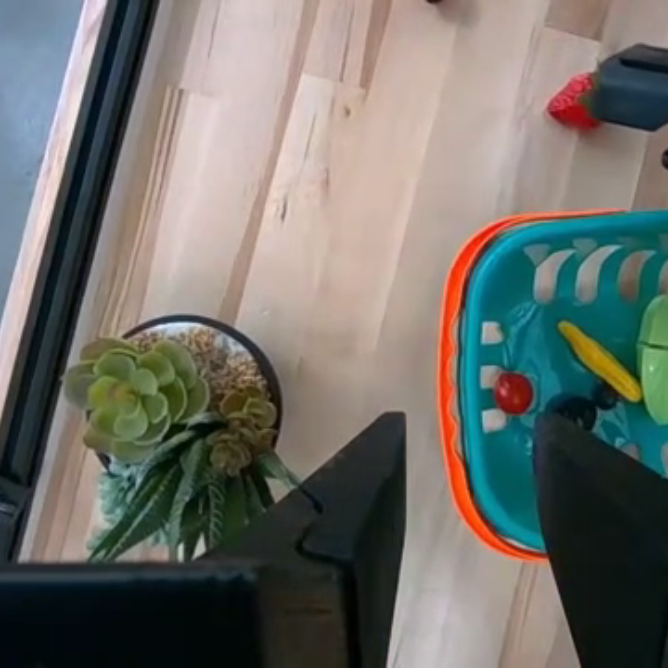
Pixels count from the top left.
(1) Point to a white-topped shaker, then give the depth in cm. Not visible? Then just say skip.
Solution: skip
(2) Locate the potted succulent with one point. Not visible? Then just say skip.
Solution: (162, 412)
